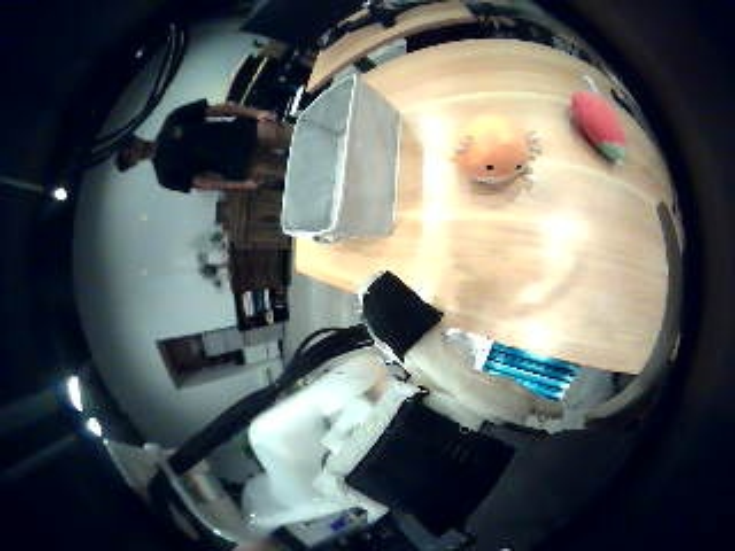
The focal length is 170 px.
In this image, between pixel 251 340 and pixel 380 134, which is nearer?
pixel 380 134

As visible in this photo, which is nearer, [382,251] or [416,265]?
[416,265]

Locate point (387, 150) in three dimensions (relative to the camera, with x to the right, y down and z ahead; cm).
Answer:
(4.3, -25.6, 31.9)

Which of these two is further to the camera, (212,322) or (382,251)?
(212,322)

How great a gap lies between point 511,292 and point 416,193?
264 mm

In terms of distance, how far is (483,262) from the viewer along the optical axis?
26.9 cm

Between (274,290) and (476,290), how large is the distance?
2.777 m

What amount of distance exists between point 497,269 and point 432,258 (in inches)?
4.85

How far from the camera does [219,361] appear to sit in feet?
7.305

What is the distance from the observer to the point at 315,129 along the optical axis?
404 millimetres

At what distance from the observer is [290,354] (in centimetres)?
289.2

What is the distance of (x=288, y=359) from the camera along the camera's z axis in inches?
118.63

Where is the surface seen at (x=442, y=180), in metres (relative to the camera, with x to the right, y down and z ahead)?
(0.148, -0.179, 0.301)

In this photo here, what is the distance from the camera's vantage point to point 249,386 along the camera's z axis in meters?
2.563

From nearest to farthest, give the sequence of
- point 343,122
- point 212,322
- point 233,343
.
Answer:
point 343,122
point 212,322
point 233,343

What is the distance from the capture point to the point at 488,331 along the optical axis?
267 mm

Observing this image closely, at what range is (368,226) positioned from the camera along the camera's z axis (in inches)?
12.75

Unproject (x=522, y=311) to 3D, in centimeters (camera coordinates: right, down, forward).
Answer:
(26.4, 6.8, 22.6)

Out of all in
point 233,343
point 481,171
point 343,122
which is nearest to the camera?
point 481,171

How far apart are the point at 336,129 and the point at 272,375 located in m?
4.051

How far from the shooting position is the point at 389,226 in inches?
14.65

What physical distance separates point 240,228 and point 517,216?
2.471m

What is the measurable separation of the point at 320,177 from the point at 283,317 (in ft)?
9.034
